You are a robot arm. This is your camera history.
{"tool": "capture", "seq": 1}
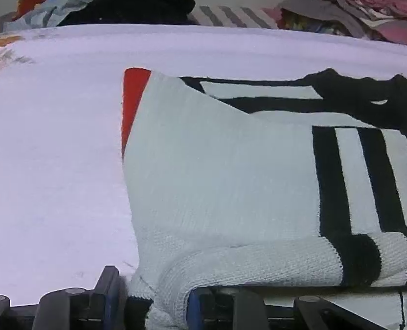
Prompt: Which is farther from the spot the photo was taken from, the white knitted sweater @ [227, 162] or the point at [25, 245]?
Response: the white knitted sweater @ [227, 162]

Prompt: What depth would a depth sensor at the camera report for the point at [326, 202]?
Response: approx. 0.203 metres

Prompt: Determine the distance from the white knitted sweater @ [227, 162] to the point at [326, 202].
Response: approx. 0.064 metres

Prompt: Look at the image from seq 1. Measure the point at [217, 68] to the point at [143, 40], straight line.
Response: approx. 0.109 metres

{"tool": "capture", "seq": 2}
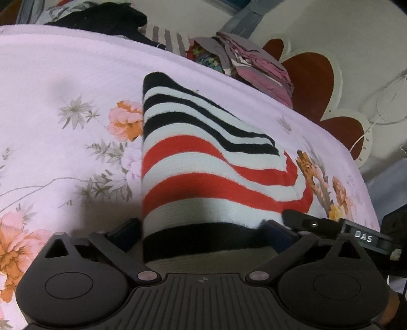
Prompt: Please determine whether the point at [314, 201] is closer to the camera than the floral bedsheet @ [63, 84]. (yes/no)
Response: no

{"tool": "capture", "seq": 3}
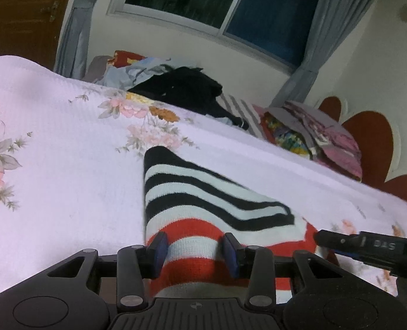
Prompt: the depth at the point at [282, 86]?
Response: approx. 1.780 metres

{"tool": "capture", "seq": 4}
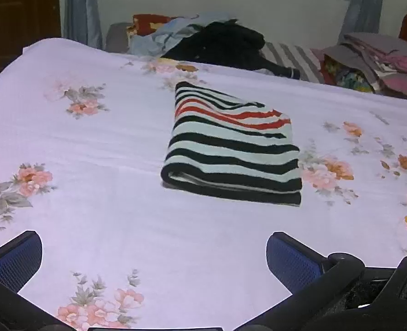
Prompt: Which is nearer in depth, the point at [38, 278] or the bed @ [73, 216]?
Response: the point at [38, 278]

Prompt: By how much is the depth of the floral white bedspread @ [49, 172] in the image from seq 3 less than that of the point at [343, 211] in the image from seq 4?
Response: 0.343 metres

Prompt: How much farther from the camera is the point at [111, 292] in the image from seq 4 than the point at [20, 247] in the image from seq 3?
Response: 0.241 metres

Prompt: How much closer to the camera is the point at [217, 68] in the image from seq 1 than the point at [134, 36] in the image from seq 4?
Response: 1.172 metres

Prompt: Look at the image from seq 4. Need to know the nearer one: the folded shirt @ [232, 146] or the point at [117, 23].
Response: the folded shirt @ [232, 146]

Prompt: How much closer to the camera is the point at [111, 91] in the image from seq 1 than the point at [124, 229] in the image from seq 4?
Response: 0.124 metres

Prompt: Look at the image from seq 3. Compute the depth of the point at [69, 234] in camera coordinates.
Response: approx. 0.145 metres

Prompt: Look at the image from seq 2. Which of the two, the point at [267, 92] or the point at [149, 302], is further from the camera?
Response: the point at [267, 92]

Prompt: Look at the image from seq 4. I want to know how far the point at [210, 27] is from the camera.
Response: approx. 1.563 metres

